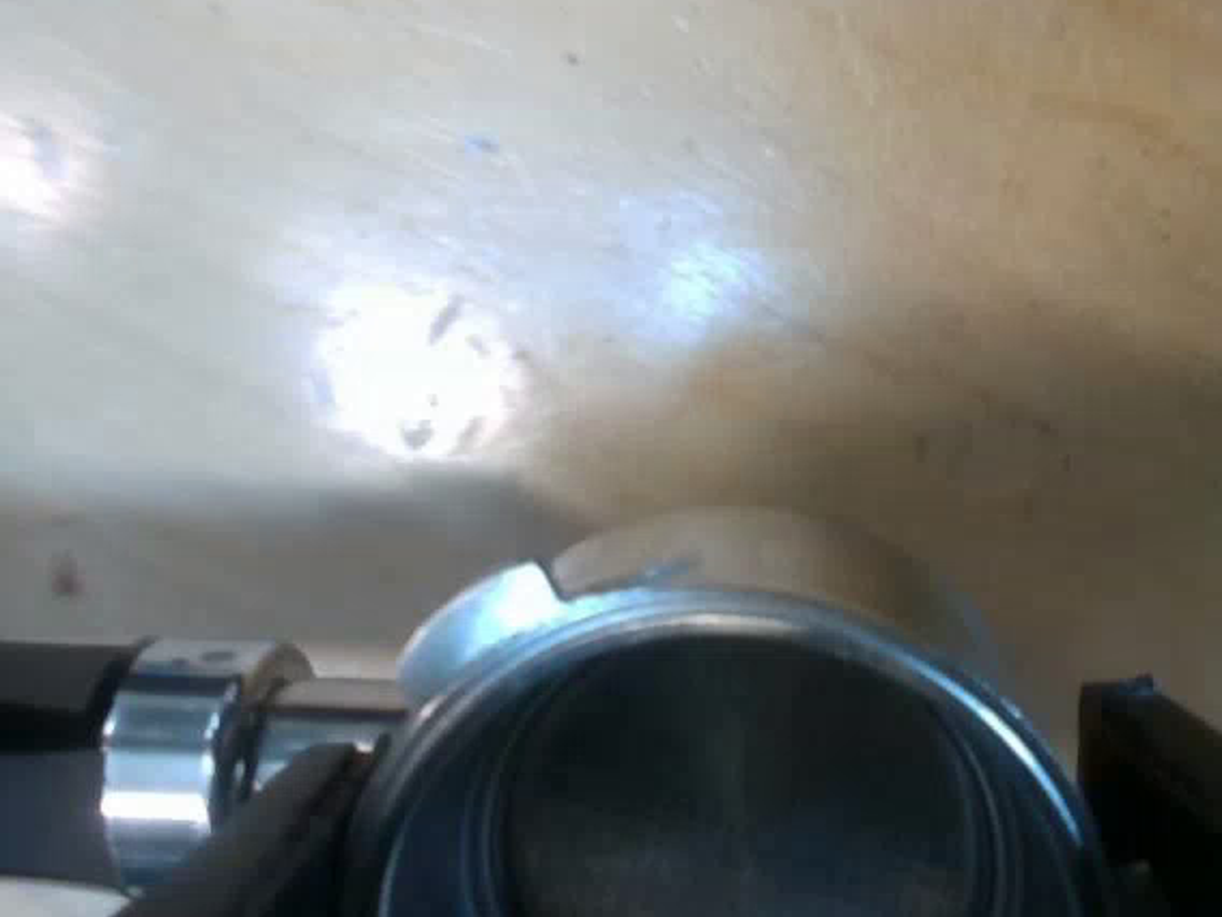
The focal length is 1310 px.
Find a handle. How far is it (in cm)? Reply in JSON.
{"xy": [54, 683], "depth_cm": 12.4}
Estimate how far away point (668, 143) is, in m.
0.140
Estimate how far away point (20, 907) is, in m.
0.181
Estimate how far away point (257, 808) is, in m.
0.092
